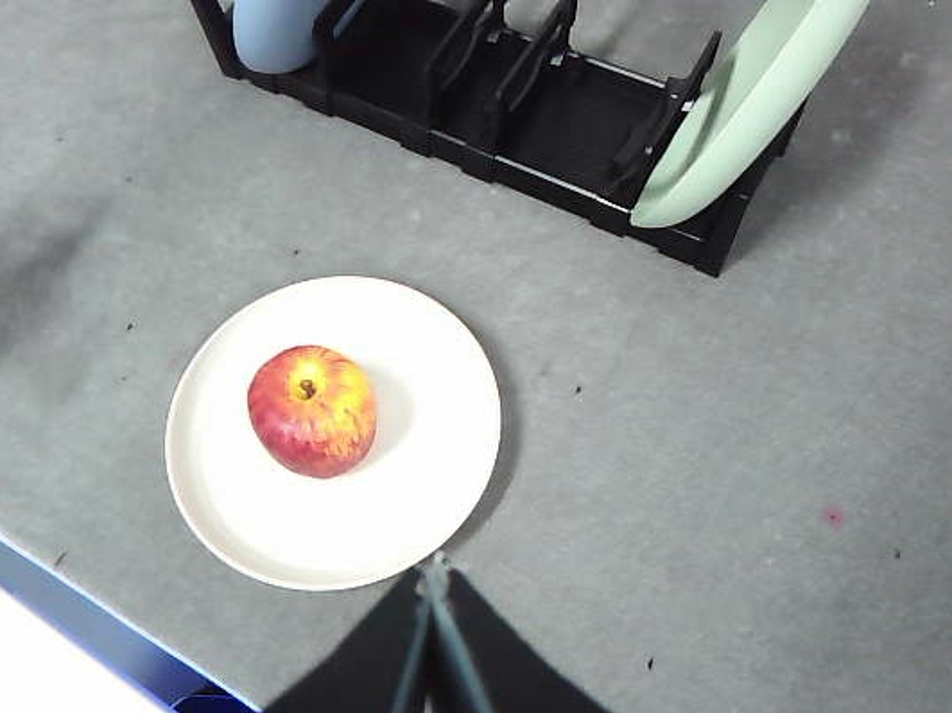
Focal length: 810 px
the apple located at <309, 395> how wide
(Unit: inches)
The real-world width of the apple located at <309, 395> is close to 2.7 inches.

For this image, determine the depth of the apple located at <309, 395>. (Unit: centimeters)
Looking through the camera, the apple located at <309, 395> is about 43.9 centimeters away.

